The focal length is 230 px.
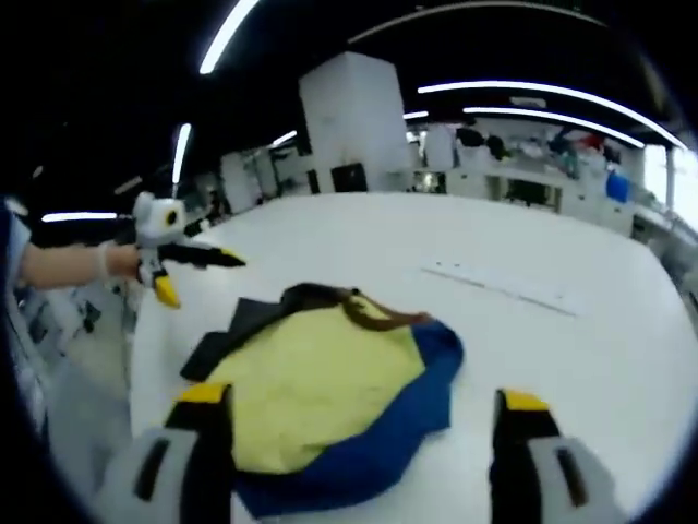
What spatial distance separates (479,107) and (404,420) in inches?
232.45

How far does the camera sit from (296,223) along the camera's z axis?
2.923 feet

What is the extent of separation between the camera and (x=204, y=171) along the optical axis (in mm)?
4165

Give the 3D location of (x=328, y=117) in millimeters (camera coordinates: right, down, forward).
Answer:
(-395, -2175, 2454)

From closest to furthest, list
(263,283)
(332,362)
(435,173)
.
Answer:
(332,362)
(263,283)
(435,173)

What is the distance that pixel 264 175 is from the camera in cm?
521.5

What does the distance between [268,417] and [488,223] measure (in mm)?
686

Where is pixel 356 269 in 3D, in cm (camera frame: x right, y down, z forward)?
(-0.5, -2.5, 45.9)

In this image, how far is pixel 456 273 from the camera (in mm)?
382

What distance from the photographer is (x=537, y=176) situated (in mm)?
1623

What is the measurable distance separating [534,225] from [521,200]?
2.656 meters

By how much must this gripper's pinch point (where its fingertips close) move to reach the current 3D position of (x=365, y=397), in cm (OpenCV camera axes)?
(-0.4, 5.9, 7.7)

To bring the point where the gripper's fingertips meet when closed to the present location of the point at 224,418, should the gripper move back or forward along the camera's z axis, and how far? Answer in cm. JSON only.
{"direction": "back", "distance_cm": 6.2}

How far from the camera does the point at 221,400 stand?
0.232 feet

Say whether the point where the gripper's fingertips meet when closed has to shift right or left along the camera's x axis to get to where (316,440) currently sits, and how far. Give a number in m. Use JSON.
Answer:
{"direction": "left", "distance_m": 0.044}

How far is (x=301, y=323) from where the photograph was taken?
0.327m

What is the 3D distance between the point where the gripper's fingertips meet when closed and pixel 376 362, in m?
0.123

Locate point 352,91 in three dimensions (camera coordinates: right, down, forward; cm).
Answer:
(-7.1, -231.3, 207.5)

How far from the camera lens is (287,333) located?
1.015 ft

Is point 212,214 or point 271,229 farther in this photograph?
point 212,214

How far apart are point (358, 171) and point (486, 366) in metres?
2.713

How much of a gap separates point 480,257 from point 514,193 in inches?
115.67

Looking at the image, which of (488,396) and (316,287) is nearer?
(488,396)

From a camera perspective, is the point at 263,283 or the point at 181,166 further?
the point at 181,166

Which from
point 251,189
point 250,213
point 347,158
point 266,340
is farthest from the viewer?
point 251,189

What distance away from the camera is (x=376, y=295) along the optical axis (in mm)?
370

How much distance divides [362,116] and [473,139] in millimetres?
2245
